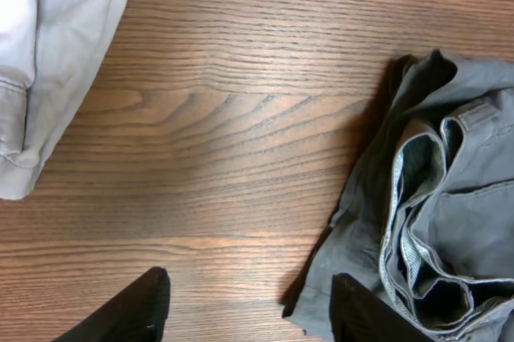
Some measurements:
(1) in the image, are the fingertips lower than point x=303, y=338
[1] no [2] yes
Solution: [1] no
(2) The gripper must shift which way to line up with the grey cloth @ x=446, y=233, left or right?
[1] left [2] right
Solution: [2] right
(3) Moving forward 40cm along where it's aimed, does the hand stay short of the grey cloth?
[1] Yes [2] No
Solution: [2] No
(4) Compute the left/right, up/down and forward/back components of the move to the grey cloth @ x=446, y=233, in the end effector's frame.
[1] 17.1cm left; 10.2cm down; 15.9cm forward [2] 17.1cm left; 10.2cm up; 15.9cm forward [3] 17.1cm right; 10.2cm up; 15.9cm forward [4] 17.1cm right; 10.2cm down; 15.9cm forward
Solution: [4] 17.1cm right; 10.2cm down; 15.9cm forward
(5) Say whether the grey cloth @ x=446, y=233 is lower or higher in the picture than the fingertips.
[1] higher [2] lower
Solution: [1] higher
